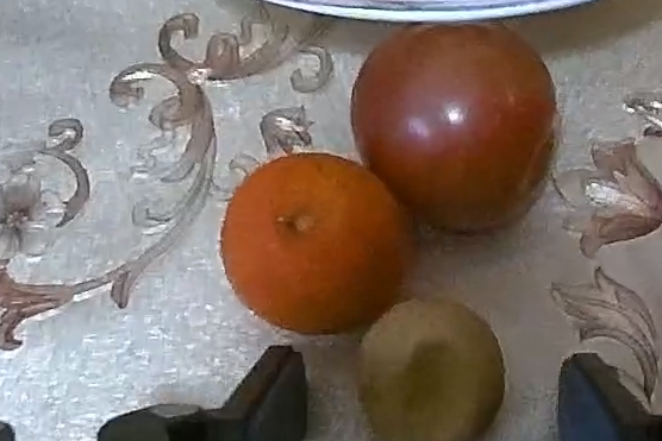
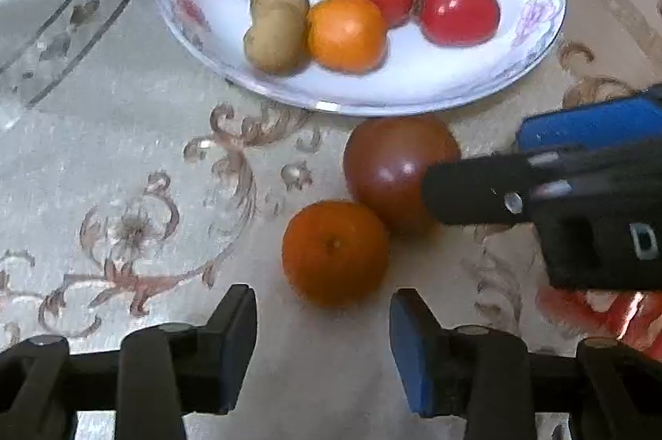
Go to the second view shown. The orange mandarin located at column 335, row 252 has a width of 35 mm.
